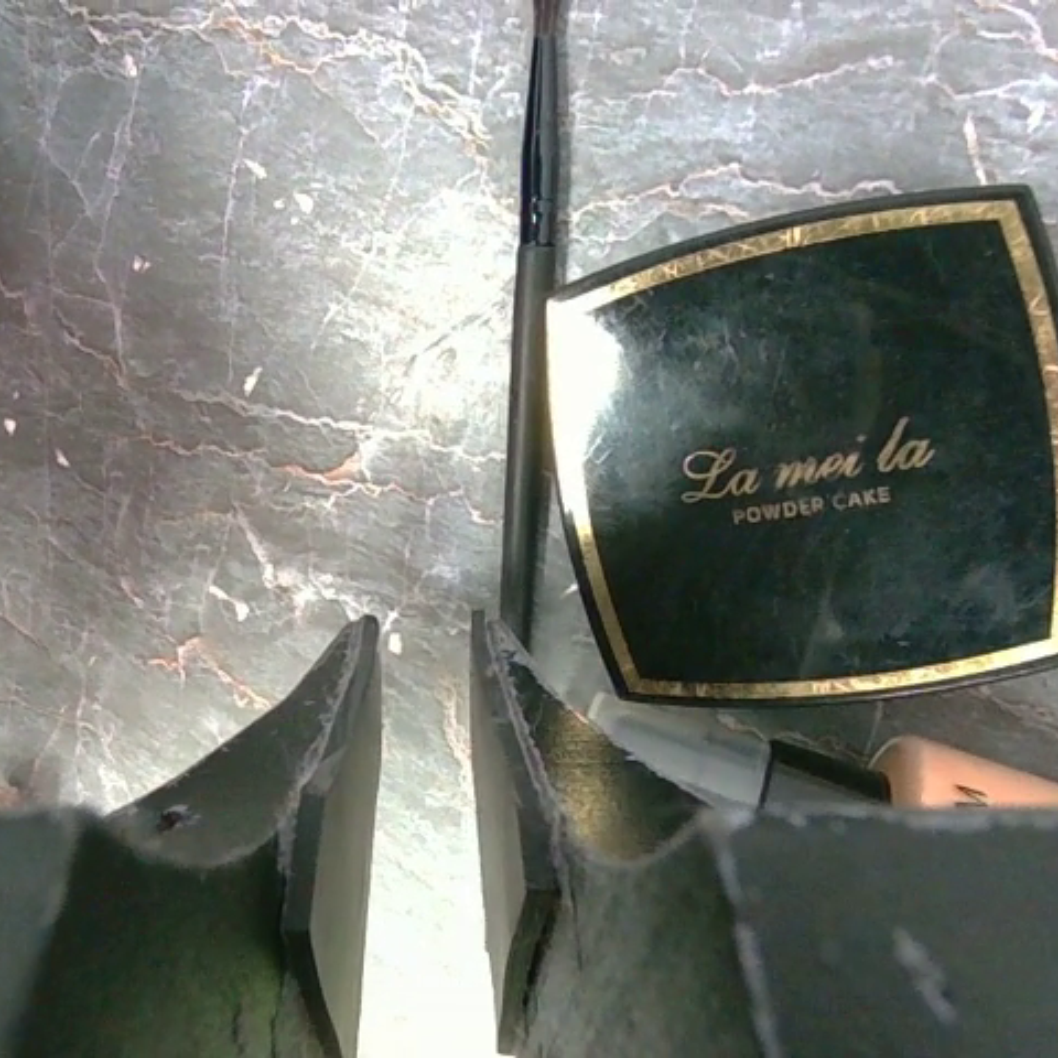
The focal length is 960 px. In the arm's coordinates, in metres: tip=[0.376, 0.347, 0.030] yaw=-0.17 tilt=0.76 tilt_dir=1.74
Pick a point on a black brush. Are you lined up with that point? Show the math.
Black brush: at (525, 479)
Going straight down, the gripper lands at: (458, 608)
Offset right in the image ≈ 0.012 m
Offset up in the image ≈ 0.023 m
Image right, in the arm's axes = (cos(yaw), sin(yaw)) = (cos(-0.17), sin(-0.17)) = (0.986, -0.169)
Image up, in the arm's axes = (-sin(yaw), cos(yaw)) = (0.169, 0.986)
Move = offset right × image right + offset up × image up = 0.012 × (0.986, -0.169) + 0.023 × (0.169, 0.986) = (0.016, 0.021) m
Goal = tip + move = (0.376, 0.347) + (0.016, 0.021) = (0.392, 0.368) m
Distance to move = √(0.016² + 0.021²) = 0.026 m
Lined up (within 0.02 m)? 0.026 ≥ 0.02, so no
